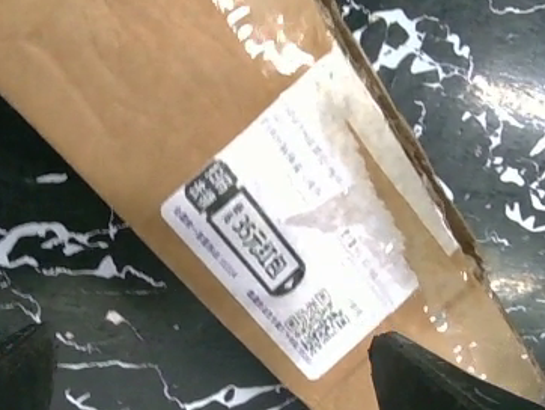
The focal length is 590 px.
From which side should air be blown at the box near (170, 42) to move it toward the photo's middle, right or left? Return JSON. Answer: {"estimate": "left"}
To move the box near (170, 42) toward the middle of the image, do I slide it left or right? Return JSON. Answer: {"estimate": "right"}
